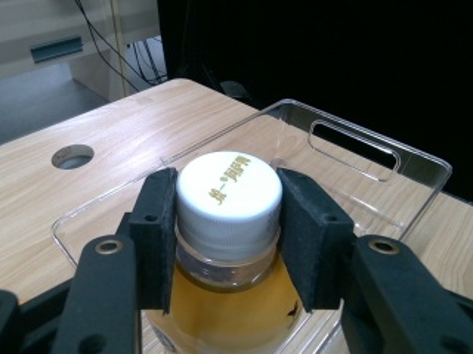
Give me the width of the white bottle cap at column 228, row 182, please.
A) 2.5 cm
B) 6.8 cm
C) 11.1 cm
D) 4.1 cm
A
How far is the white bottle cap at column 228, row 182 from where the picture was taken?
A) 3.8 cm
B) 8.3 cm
B
